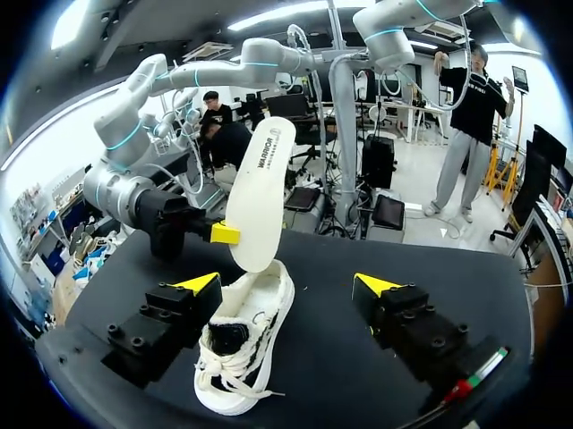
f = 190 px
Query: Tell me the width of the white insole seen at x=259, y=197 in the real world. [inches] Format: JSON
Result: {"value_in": 3.2}
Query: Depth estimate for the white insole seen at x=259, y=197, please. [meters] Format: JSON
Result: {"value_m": 0.267}
